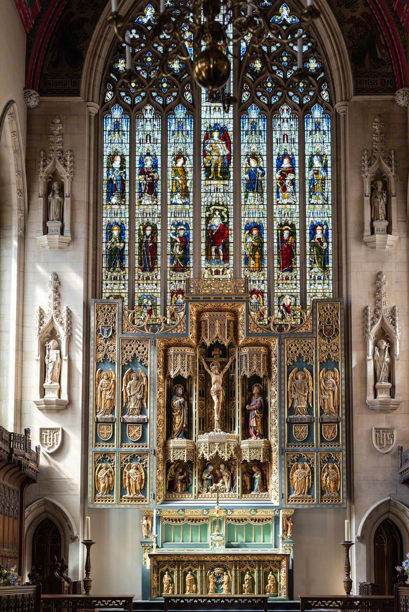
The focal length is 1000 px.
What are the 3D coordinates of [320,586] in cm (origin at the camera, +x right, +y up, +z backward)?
(271, -658, -2341)

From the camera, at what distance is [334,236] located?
25.1m

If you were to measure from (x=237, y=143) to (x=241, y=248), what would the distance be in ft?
9.15

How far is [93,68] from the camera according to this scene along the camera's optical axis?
25438 millimetres

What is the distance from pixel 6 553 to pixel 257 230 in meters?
10.1

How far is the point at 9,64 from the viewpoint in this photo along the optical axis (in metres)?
23.1

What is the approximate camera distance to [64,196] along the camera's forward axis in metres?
24.5

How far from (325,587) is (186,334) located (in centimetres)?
678

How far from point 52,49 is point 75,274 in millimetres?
5936

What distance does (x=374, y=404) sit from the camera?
2317cm

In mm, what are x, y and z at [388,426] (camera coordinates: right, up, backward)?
(4272, -2807, -23234)

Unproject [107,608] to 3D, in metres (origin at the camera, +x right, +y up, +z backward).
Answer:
(-1.87, -5.84, -19.30)

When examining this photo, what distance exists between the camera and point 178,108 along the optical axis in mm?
26188

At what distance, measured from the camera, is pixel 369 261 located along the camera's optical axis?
79.3 ft

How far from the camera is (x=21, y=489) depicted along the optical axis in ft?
72.5

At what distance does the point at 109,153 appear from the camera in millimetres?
25828

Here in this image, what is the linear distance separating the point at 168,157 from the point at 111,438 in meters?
7.44

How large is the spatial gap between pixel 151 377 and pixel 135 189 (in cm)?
505
